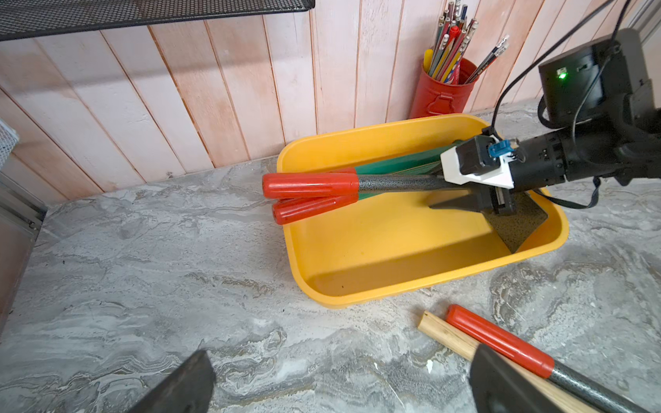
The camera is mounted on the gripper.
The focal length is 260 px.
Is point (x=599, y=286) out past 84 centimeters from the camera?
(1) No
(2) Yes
1

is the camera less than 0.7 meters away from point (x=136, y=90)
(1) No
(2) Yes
2

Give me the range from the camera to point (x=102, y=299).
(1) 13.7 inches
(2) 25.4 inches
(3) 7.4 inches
1

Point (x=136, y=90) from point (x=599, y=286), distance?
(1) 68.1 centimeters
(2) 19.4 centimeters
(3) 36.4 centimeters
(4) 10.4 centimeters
1

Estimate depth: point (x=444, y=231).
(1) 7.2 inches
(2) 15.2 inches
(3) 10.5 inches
2

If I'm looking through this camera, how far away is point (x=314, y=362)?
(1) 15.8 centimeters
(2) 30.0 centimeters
2

